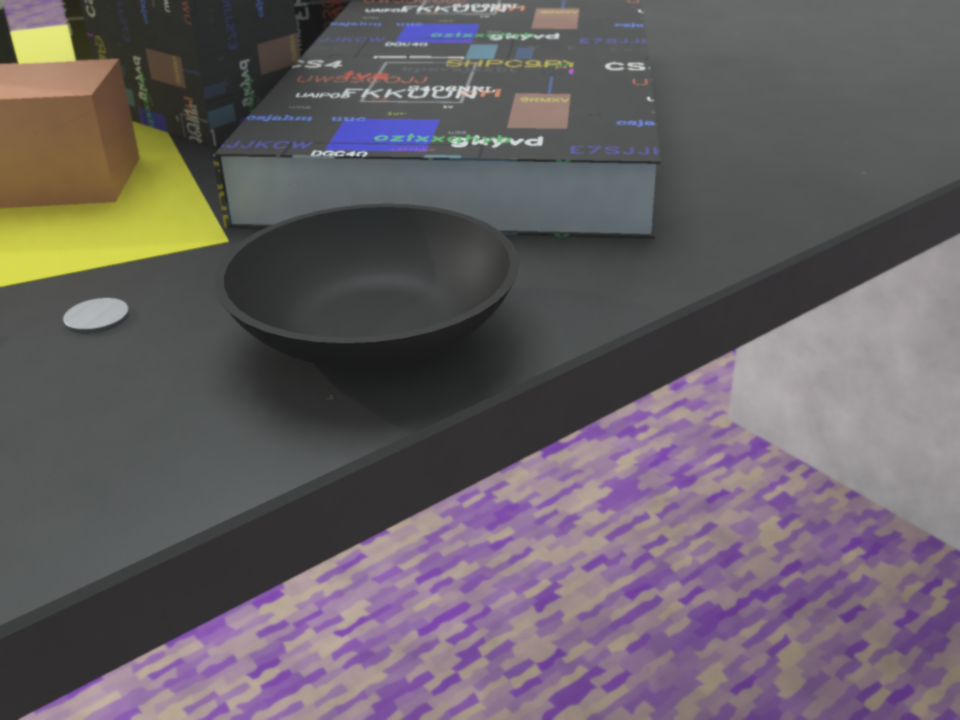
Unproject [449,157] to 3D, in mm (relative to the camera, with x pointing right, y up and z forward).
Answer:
(-11, 76, 384)

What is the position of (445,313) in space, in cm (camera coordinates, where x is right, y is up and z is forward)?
(-1.1, 1.5, 33.9)

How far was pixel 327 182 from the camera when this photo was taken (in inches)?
15.61

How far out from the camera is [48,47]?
647 mm

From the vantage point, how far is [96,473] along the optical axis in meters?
0.277

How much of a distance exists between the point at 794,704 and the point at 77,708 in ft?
2.442

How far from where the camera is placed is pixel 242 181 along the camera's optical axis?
0.400 metres

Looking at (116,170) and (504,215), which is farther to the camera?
(116,170)

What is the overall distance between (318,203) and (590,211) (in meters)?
0.107

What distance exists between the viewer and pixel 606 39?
0.518 m

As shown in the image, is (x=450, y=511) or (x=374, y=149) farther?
(x=450, y=511)

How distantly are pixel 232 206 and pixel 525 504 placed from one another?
3.164ft

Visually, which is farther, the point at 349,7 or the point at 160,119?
the point at 349,7

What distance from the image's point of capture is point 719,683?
3.523 ft

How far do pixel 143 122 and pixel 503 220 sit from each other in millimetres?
223

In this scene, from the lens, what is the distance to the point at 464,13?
0.571 metres

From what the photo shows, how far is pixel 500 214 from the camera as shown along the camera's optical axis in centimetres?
39.6
